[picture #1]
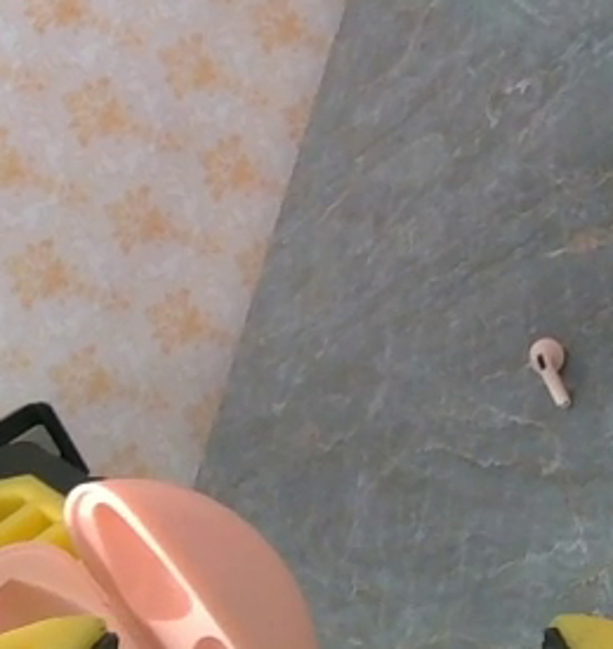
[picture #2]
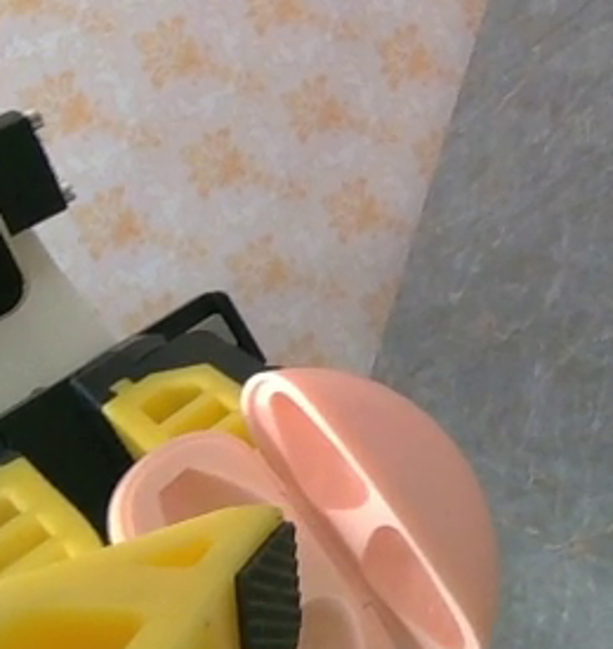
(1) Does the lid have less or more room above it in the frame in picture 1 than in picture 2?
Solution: More.
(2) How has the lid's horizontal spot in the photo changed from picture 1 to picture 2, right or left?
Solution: Right.
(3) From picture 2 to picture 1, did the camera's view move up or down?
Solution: Up.
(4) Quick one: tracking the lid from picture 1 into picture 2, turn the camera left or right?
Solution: Right.
